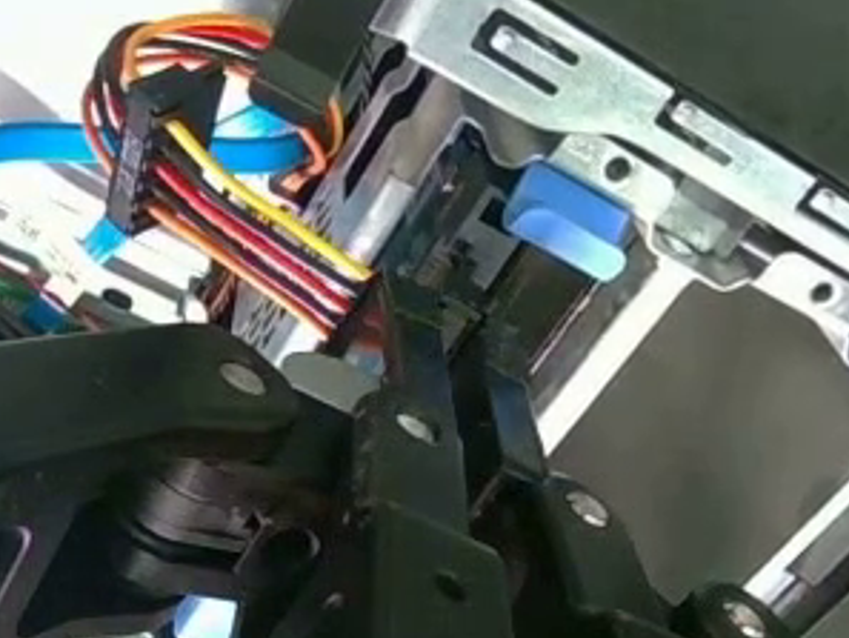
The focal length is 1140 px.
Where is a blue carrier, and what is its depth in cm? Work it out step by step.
Position in the image: (567, 216)
Endpoints: (516, 194), (621, 247)
Span in pixels = √((621 − 516)² + (247 − 194)²) = 118 px
True span ≈ 1.6 cm
Depth = focal length × true span ÷ span in pixels = 1140 × 1.6 ÷ 118 = 15.5 cm
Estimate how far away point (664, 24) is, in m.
0.12
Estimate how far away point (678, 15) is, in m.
0.12
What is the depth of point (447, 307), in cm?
15.6
